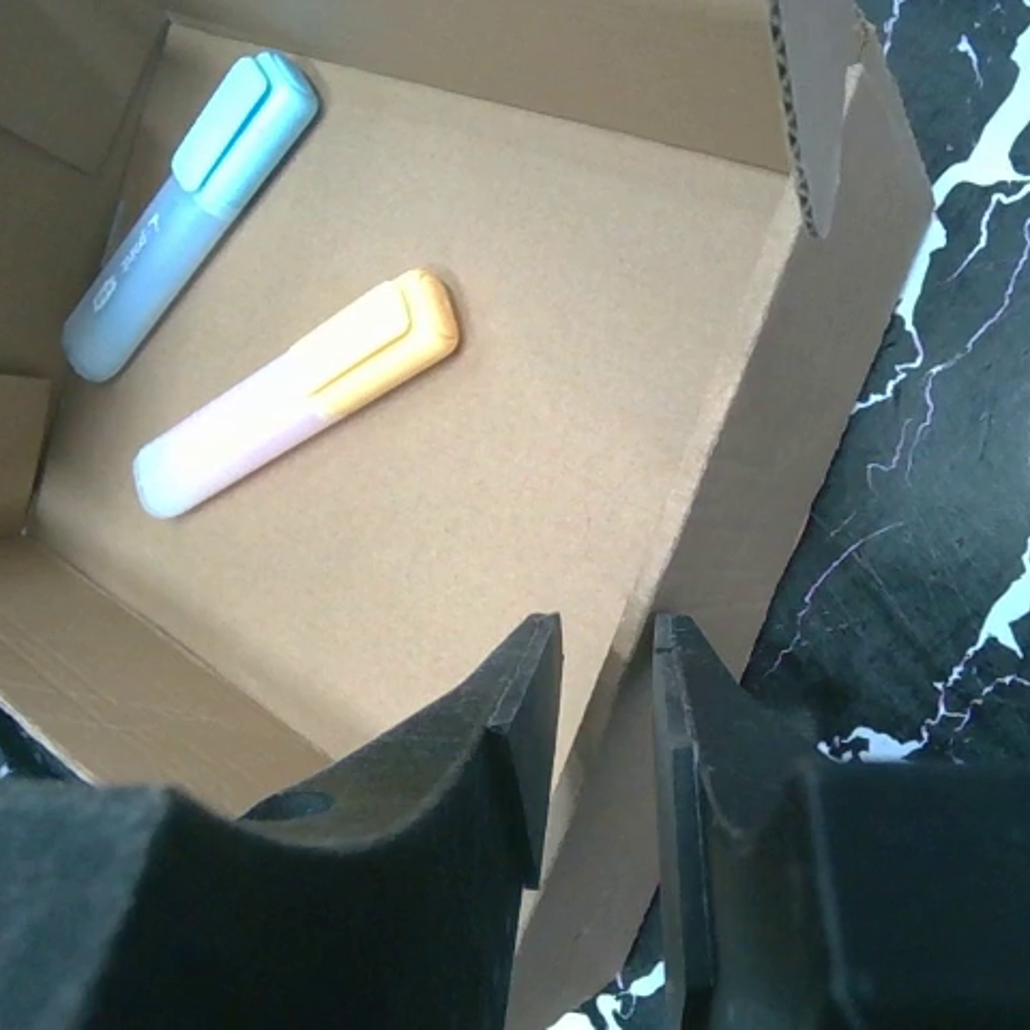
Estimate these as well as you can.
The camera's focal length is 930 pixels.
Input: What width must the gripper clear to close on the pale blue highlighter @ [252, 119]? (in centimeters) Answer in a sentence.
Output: The breadth of the pale blue highlighter @ [252, 119] is about 2.3cm.
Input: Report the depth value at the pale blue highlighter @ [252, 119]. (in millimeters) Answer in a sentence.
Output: From the lens, the pale blue highlighter @ [252, 119] is about 256mm away.
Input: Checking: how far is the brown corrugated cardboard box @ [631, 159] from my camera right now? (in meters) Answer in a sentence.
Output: The brown corrugated cardboard box @ [631, 159] appears at a camera distance of 0.214m.
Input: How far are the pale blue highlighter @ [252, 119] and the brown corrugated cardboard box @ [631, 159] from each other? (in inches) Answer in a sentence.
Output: Between the pale blue highlighter @ [252, 119] and the brown corrugated cardboard box @ [631, 159], the distance is 4.6in.
